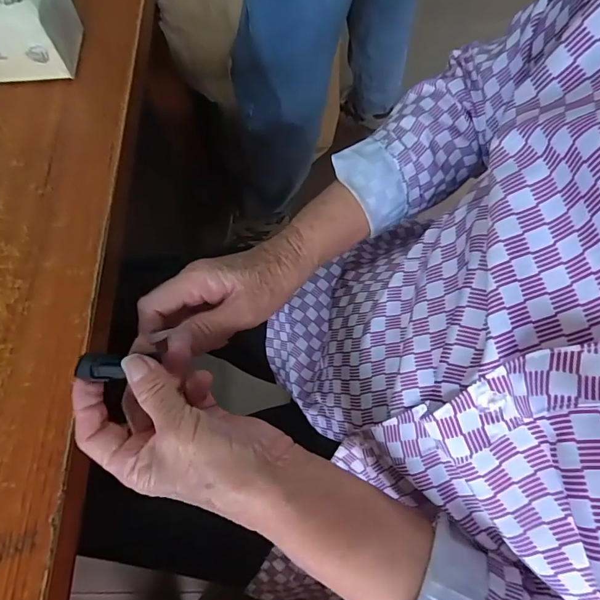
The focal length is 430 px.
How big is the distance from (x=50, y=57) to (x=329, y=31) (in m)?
0.396

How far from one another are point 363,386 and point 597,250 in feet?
0.544

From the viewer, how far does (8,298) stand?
1.140 ft

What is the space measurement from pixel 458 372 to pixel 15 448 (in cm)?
30.3

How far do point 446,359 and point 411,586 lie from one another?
0.119m

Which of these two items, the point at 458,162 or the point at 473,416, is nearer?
the point at 473,416

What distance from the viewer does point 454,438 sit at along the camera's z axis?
0.707ft

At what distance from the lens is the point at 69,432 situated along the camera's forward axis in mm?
299

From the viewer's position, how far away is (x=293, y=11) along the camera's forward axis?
1.975 feet

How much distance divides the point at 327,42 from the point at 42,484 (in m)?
0.668

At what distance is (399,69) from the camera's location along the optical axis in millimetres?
969

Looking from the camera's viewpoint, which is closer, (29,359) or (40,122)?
(29,359)

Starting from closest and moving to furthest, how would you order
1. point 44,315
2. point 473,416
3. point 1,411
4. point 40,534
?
1. point 473,416
2. point 40,534
3. point 1,411
4. point 44,315

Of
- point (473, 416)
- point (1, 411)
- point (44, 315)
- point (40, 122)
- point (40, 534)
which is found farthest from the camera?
point (40, 122)

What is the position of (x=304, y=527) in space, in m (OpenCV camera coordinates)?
(0.002, 0.120, 0.220)

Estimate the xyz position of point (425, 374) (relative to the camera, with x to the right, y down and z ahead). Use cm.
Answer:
(7.7, 4.7, 26.6)

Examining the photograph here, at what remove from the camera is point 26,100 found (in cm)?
44.0

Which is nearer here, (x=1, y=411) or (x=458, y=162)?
(x=1, y=411)

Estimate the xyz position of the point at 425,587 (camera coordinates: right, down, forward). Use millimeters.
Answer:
(64, 148, 217)

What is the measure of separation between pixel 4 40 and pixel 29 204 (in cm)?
16.1

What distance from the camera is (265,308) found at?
30.7cm

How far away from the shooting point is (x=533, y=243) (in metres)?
0.215

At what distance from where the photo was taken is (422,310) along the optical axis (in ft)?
0.905
